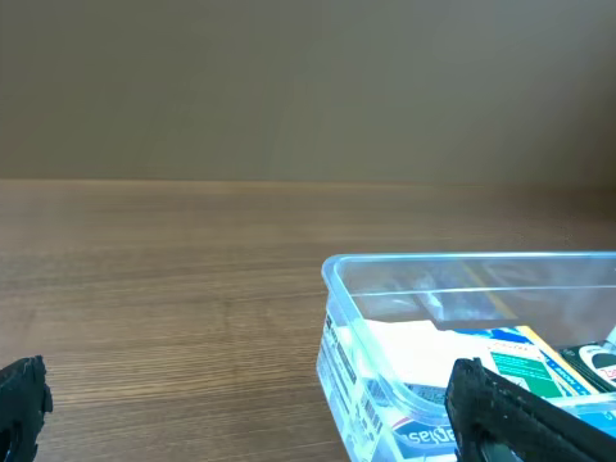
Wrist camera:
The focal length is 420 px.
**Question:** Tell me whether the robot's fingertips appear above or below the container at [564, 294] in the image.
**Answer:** The robot's fingertips appear below the container at [564, 294] in the image.

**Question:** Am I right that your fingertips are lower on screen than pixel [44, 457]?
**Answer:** No.

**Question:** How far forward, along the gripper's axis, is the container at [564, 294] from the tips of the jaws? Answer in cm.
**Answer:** It's 21.2 cm.

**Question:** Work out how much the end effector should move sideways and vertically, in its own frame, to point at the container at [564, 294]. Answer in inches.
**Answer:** The alignment correction needed for the container at [564, 294] in the gripper's frame is 10.2 in right and 4.8 in down.

